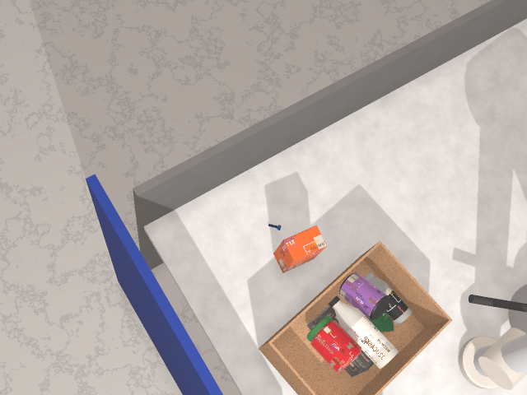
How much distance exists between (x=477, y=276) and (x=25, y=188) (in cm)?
154.6

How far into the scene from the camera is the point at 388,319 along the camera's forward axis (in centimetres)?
180.4

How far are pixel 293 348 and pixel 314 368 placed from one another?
74 mm

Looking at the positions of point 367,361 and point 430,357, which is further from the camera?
point 430,357

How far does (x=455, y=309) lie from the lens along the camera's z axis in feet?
6.179

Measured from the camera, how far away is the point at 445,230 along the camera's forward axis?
1947 millimetres

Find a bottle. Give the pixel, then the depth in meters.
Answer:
(364, 332), 1.661 meters

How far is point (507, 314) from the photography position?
6.235 feet

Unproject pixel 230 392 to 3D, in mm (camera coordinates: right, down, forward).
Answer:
(-113, 662, 2346)

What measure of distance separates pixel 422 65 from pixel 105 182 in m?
1.193

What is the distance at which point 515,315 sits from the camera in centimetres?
186.3

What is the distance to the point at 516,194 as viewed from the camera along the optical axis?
6.600 feet

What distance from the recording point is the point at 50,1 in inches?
105.30

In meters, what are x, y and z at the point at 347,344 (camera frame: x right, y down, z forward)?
(0.195, 0.340, 1.604)

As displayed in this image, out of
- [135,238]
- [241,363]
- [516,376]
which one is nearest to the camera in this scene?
[516,376]

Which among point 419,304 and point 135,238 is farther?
point 135,238

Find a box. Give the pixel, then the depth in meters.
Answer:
[300,248], 1.703 meters

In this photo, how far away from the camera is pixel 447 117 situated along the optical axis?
6.737 ft

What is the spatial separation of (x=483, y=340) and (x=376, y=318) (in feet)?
1.056
